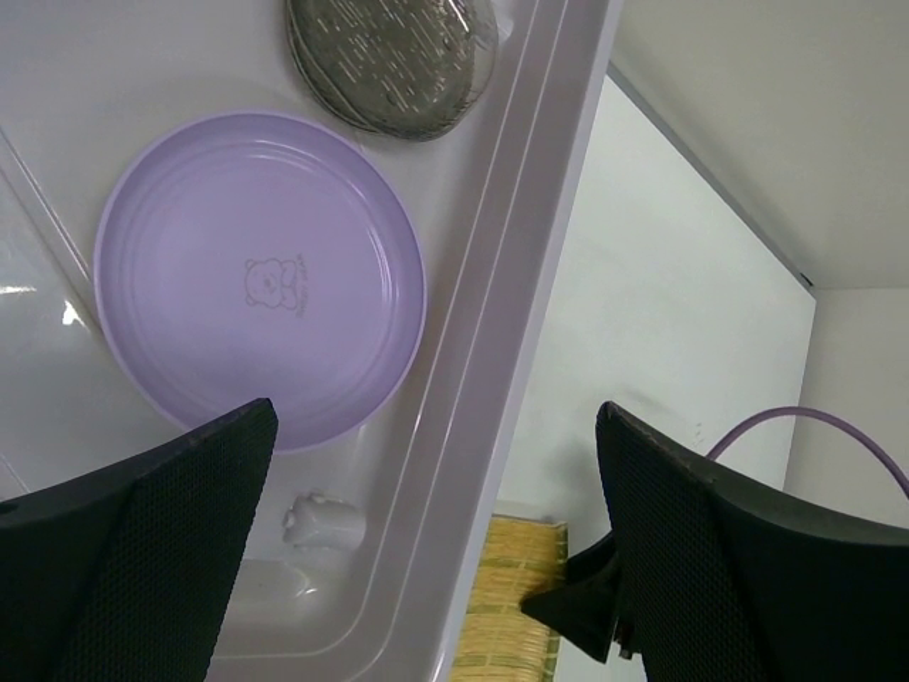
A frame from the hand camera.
### Relative to the gripper, is the yellow ribbed tray at (x=503, y=645) positioned on the left or the right in this image?
right

### In this view, are the fingertips located to the left of the lilac plate at (x=260, y=266)? Answer yes or no.
no

### In the image, to move the lilac plate at (x=260, y=266) to the yellow ribbed tray at (x=503, y=645), is the direction down or up?
down

